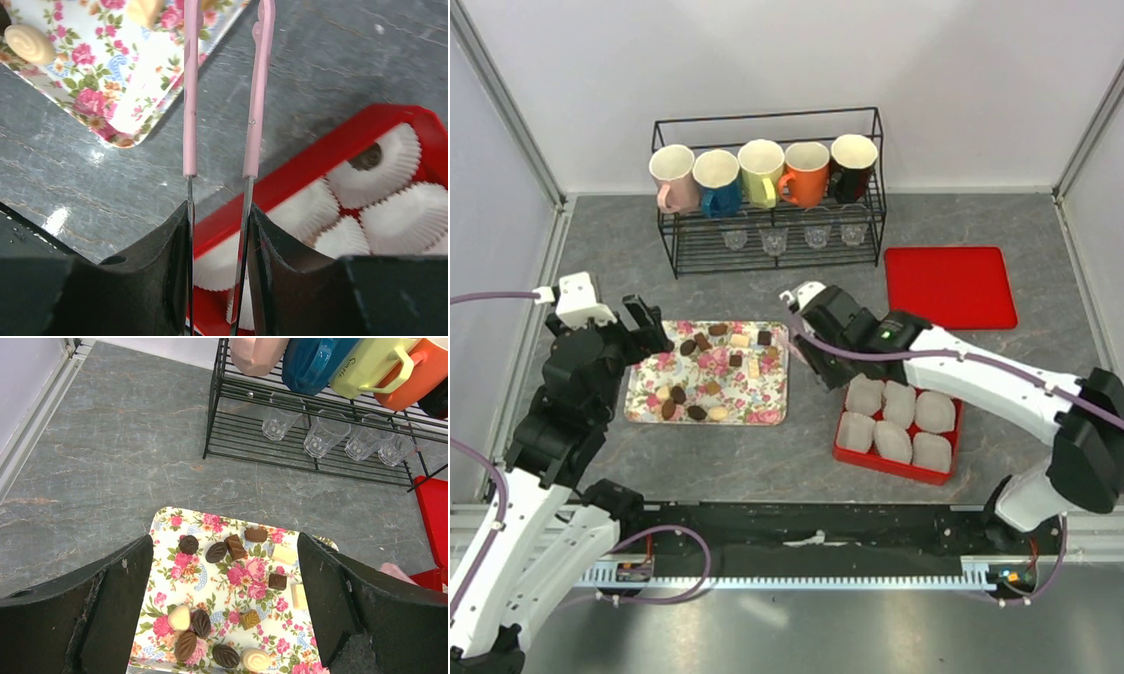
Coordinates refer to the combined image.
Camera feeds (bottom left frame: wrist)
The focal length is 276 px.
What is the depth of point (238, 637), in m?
0.362
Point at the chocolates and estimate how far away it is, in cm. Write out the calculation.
Position in the image: (216, 551)
Edges: (207, 561), (226, 543)
Span in the image = sqrt((226 - 207)^2 + (561 - 543)^2) = 26 px
True span ≈ 3.8 cm
Distance from the camera = focal length * true span / span in the image = 276 * 3.8 / 26 = 40.3 cm
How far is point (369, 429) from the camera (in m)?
0.491
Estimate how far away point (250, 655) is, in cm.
34.3
